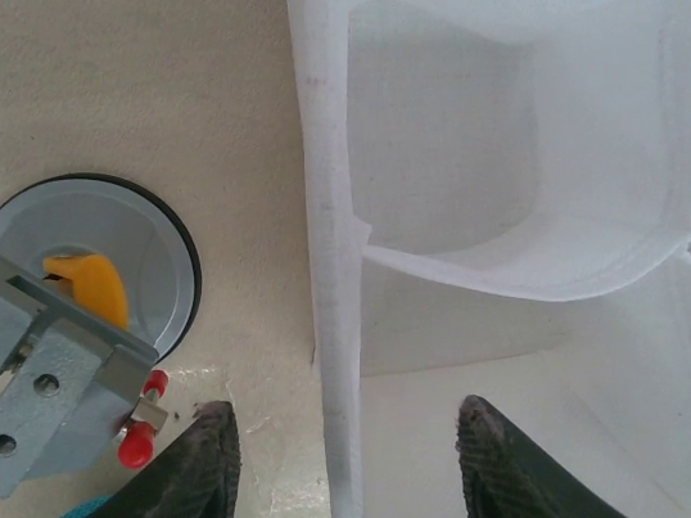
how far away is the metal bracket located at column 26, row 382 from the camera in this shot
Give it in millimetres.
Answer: 98 mm
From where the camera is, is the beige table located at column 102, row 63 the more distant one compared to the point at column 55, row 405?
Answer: yes
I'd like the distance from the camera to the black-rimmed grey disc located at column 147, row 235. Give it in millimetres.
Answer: 170 mm
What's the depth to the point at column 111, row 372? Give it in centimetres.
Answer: 10.7 cm
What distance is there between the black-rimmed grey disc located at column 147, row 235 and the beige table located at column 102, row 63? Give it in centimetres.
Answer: 5.8 cm
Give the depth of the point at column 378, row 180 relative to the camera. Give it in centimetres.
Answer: 18.0 cm
